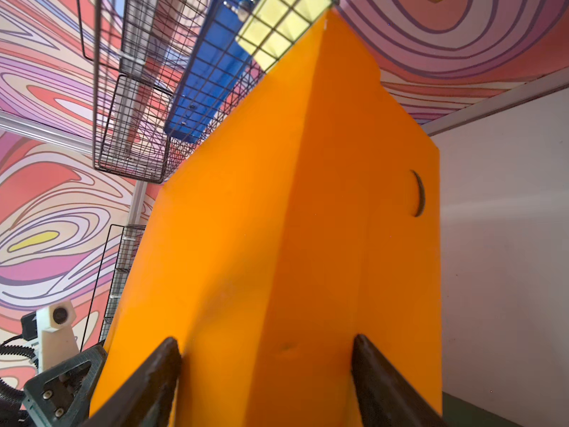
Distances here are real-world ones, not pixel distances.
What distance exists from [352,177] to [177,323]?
105 mm

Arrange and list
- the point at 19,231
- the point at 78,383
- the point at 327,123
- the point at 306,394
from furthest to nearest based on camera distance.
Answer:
the point at 19,231, the point at 78,383, the point at 327,123, the point at 306,394

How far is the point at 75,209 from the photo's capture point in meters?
0.626

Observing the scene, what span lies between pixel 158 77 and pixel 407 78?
382 millimetres

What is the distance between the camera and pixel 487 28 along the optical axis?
0.966 feet

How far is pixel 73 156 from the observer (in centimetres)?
63.6

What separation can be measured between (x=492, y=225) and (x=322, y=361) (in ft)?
1.228

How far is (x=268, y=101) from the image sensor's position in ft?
0.397

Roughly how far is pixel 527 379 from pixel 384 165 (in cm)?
33.9

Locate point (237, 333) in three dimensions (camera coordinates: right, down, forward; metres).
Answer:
(-0.016, 0.037, 0.078)

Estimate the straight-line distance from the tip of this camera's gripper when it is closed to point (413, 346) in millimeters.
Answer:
67

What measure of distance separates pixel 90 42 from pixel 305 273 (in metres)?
0.502

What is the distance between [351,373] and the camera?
8.9 cm

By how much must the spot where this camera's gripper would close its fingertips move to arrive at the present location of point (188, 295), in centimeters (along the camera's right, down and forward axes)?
(-4.2, -1.2, 2.2)

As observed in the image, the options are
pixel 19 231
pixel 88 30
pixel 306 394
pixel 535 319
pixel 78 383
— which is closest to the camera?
pixel 306 394

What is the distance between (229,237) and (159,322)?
82 millimetres

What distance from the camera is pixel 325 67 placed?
0.102 meters

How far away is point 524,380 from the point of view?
0.288 meters

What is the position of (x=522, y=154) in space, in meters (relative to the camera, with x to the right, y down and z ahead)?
(0.310, -0.072, 0.335)

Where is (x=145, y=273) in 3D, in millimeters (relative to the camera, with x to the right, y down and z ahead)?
(-127, 50, 209)

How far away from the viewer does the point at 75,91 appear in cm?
46.4

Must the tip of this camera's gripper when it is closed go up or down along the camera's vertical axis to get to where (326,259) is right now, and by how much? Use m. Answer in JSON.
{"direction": "up", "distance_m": 0.035}

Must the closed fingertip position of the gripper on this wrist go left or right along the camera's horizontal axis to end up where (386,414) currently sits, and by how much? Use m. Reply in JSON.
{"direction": "right", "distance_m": 0.035}

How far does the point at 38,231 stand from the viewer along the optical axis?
574 mm

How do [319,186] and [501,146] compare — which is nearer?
[319,186]

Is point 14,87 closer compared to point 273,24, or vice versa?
point 273,24

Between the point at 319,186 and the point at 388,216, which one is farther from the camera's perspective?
the point at 388,216
